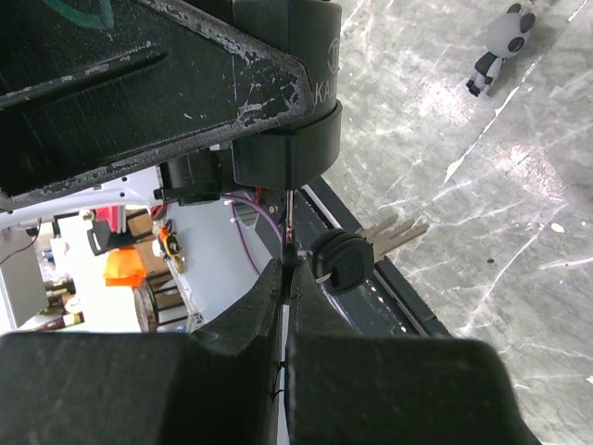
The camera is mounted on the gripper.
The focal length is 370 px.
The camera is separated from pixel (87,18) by 8.3 cm.
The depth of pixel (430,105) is 30.8 cm.
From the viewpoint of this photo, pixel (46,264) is 252.1 cm away.
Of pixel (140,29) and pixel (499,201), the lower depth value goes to pixel (140,29).
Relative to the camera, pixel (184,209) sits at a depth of 82.5 cm.
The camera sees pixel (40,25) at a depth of 8.4 cm.
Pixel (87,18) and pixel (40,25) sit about 1.2 cm from each other.
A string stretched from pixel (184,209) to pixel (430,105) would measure 64.4 cm.
